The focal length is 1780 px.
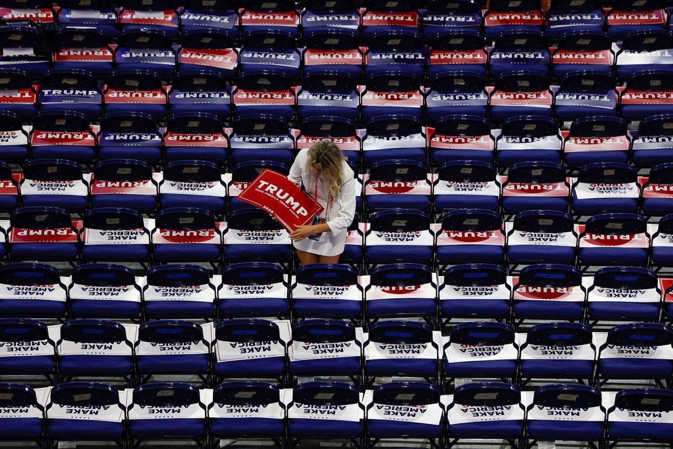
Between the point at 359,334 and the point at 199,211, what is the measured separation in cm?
182

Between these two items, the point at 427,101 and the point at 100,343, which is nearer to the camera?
the point at 100,343

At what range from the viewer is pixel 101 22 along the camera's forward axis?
19047mm

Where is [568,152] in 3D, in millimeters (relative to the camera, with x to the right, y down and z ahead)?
(2116, -654, 16250)

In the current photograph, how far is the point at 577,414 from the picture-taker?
12.6m

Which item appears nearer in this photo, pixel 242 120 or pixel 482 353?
pixel 482 353

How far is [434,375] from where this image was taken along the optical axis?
13258mm

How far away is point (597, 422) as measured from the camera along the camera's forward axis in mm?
12570

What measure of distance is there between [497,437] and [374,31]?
753 cm

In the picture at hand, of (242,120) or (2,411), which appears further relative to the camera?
(242,120)

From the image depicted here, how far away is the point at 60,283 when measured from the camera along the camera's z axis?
13.9 m

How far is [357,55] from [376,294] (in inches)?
184

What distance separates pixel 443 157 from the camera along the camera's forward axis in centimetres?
1620

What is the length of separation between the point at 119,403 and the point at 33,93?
18.2 feet

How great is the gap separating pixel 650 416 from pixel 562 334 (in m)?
0.91

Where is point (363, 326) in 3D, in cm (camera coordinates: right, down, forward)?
(21, 81, 1409)

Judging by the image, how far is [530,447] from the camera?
12.8 m

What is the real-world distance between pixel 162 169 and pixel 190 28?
281cm

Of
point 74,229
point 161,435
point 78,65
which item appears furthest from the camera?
point 78,65

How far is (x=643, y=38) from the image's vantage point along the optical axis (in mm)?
17922

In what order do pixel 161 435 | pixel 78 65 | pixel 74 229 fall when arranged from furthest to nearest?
pixel 78 65
pixel 74 229
pixel 161 435

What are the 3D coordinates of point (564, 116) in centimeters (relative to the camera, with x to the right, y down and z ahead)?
(220, -104, 1717)

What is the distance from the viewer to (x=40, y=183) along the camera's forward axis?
50.9 feet
